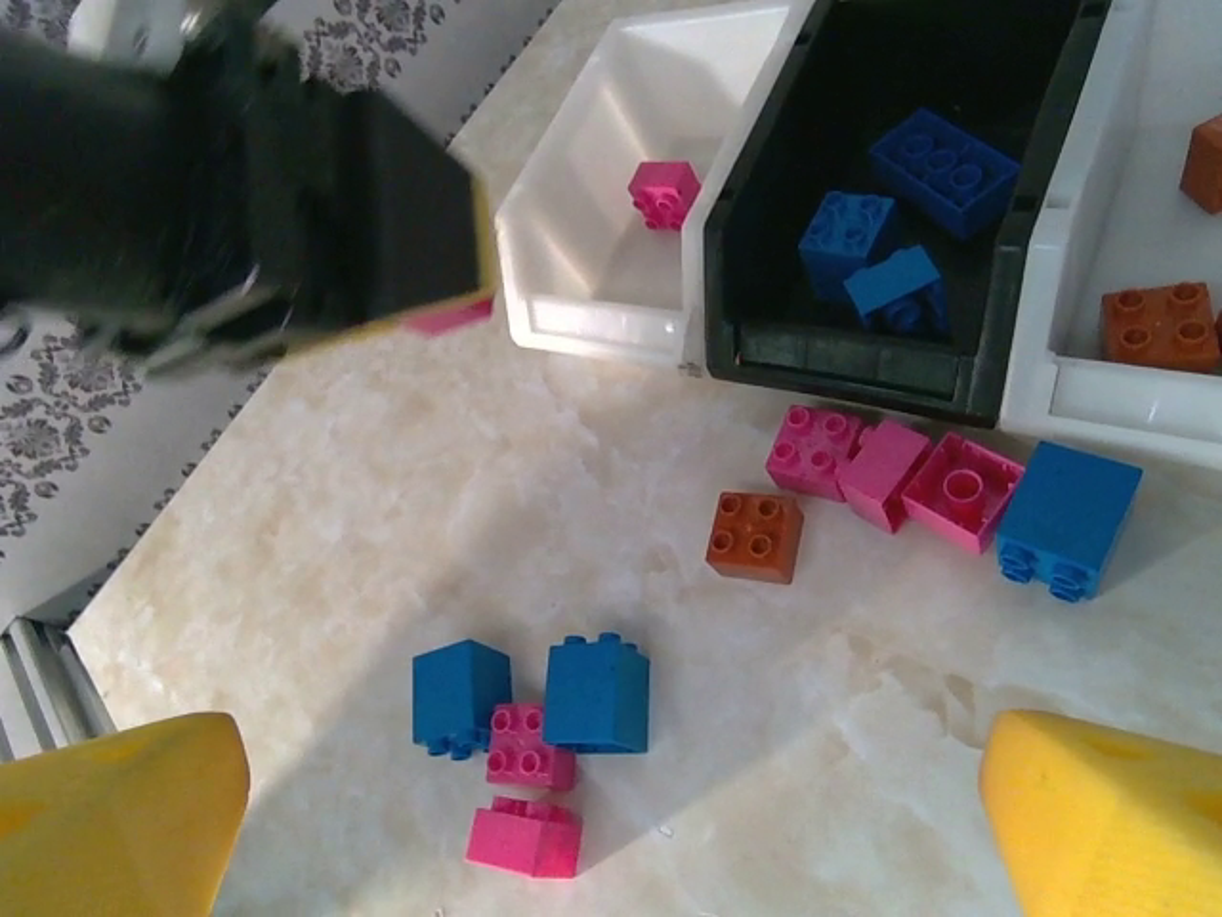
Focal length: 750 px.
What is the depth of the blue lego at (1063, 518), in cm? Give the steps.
Actual size ≈ 4.6 cm
Endpoints: (1040, 581), (1089, 452)
Size in pixels = √((1089 − 1040)² + (581 − 452)²) = 138 px
Distance = focal length × actual size / size in pixels = 750 × 4.6 / 138 = 25.0 cm
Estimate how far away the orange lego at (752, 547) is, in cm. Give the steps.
Actual size ≈ 3.5 cm
Endpoints: (747, 578), (762, 493)
Size in pixels = √((762 − 747)² + (578 − 493)²) = 86 px
Distance = focal length × actual size / size in pixels = 750 × 3.5 / 86 = 30.5 cm
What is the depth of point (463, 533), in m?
0.40
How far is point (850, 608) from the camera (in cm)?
29.2
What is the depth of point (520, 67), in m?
0.59
